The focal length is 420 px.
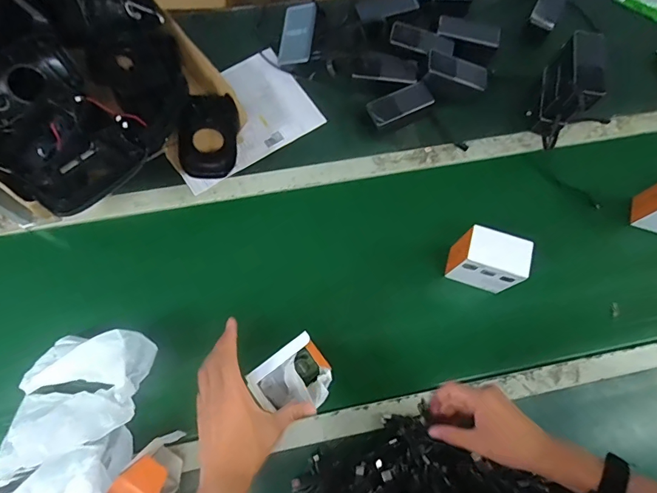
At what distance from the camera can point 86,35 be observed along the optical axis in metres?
0.704

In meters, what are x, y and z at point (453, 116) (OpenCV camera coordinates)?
(0.247, -0.257, 0.835)

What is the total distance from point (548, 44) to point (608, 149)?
254 mm

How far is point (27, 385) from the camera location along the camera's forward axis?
0.600 m

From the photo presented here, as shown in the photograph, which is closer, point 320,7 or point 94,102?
point 94,102

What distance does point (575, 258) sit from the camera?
0.805m

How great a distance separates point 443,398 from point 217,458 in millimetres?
279

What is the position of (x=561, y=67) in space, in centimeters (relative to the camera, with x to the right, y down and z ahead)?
(43.2, -33.1, 78.0)

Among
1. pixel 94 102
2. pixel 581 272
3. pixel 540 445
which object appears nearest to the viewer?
pixel 540 445

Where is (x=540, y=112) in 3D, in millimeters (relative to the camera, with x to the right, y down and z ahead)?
(408, -258, 811)

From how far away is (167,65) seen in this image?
0.703 m

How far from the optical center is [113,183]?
0.632 m

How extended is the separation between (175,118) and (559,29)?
0.827m

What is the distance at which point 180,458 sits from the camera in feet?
2.068

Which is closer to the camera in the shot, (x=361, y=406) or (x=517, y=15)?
(x=361, y=406)

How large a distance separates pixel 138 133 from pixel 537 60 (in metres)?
0.797

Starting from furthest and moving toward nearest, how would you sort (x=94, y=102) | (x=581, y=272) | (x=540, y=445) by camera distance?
1. (x=581, y=272)
2. (x=94, y=102)
3. (x=540, y=445)

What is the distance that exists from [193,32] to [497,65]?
0.622 metres

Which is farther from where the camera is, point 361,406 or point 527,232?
point 527,232

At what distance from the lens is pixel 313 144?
0.827 meters

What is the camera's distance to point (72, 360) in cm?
59.9

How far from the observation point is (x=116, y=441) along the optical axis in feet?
2.082

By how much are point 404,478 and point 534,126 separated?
67.9cm
